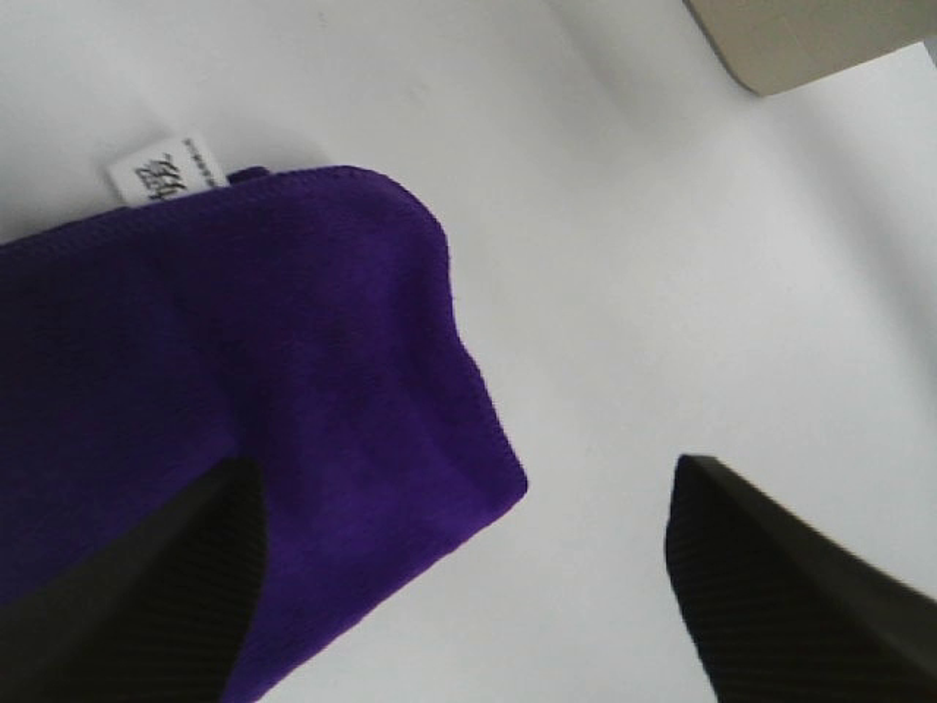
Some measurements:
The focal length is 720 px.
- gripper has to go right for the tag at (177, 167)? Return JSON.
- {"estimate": false}
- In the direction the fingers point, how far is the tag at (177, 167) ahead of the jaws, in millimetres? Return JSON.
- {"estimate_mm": 116}
